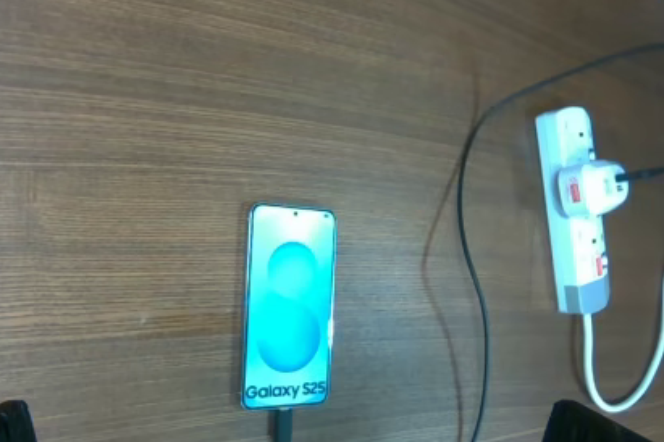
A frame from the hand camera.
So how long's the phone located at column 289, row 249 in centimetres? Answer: approximately 14.5 cm
